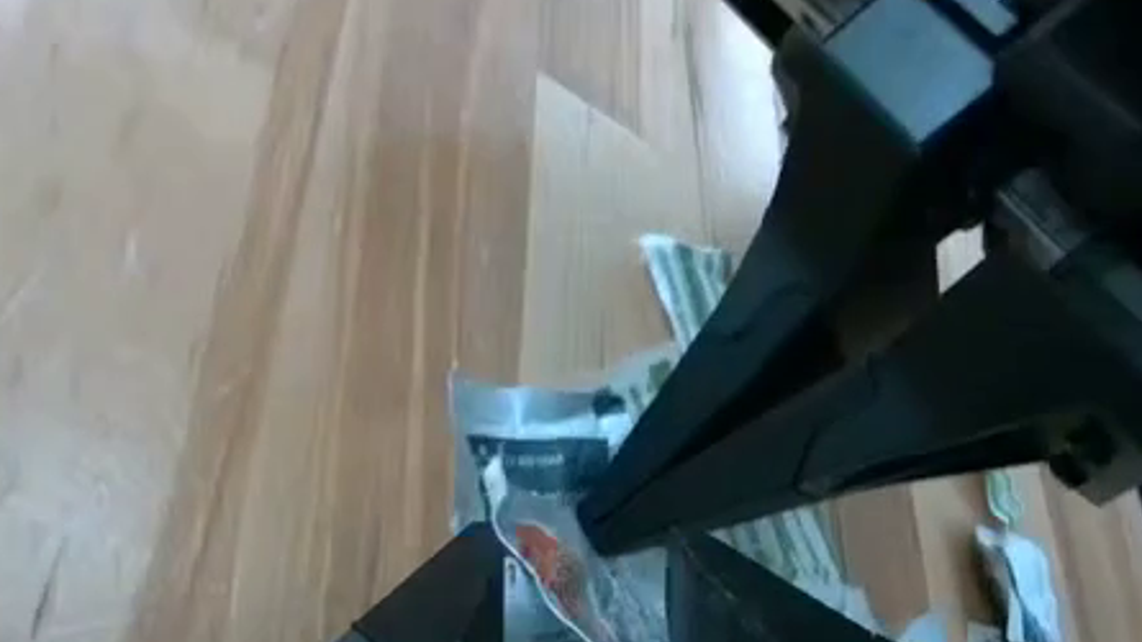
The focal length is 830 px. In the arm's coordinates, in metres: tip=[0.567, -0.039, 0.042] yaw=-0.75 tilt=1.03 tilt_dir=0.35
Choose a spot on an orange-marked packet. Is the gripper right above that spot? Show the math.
Orange-marked packet: at (555, 579)
Going straight down, the gripper lands at: (514, 611)
Error right in the image ≈ 0.008 m
Error up in the image ≈ 0.006 m
Image right, in the arm's axes = (cos(yaw), sin(yaw)) = (cos(-0.75), sin(-0.75)) = (0.732, -0.682)
Image up, in the arm's axes = (-sin(yaw), cos(yaw)) = (0.682, 0.732)
Move = error right × image right + error up × image up = 0.008 × (0.732, -0.682) + 0.006 × (0.682, 0.732) = (0.010, -0.001) m
New position = tip + move = (0.567, -0.039) + (0.010, -0.001) = (0.577, -0.040) m
Length of the move = √(0.010² + (-0.001)²) = 0.010 m
Lined up (within 0.02 m)? 0.010 < 0.02, so yes
